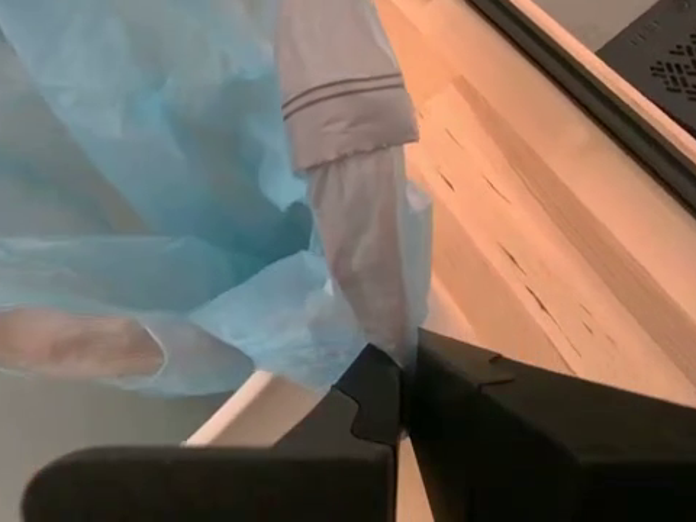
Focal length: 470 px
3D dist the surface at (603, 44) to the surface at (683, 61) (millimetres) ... 96
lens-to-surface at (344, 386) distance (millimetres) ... 76
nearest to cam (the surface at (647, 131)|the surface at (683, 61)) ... surface at (647, 131)
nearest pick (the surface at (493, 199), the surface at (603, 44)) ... surface at (493, 199)
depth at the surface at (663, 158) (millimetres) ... 358
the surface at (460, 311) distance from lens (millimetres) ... 388
